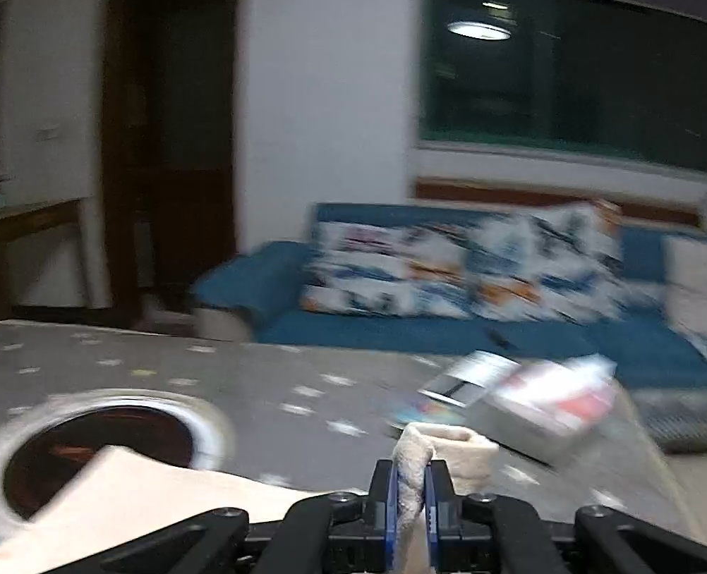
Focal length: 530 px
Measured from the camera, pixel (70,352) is seventy-seven centimetres away.
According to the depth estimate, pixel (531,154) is two hundred fifty-eight centimetres from the camera.
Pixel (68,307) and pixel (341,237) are one hundred seventy-three centimetres apart.
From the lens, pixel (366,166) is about two hundred thirty-one centimetres away.
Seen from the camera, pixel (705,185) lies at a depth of two hundred forty-three centimetres.
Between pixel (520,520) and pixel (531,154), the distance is two hundred seventy-five centimetres.
